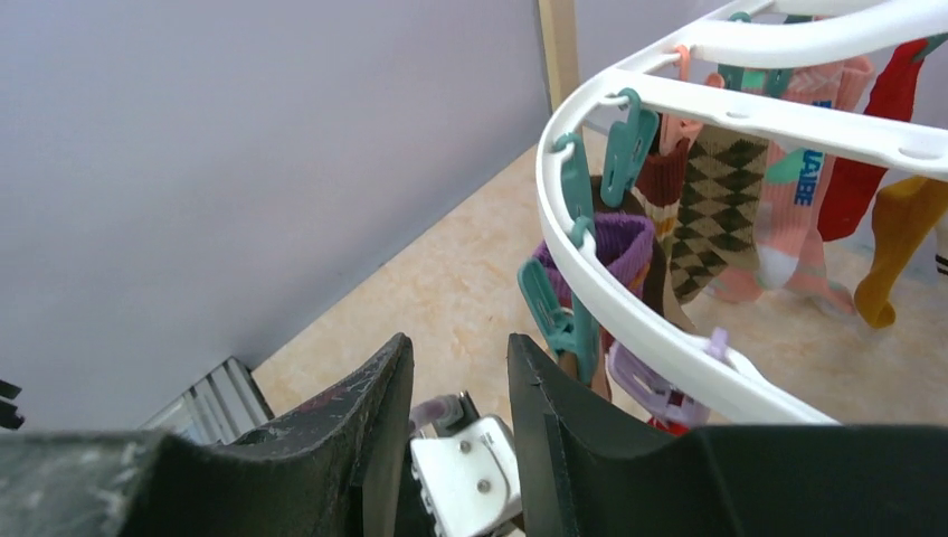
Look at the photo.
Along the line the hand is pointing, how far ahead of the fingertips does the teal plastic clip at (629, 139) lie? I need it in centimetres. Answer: 12.0cm
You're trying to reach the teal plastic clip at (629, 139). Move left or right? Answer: Right
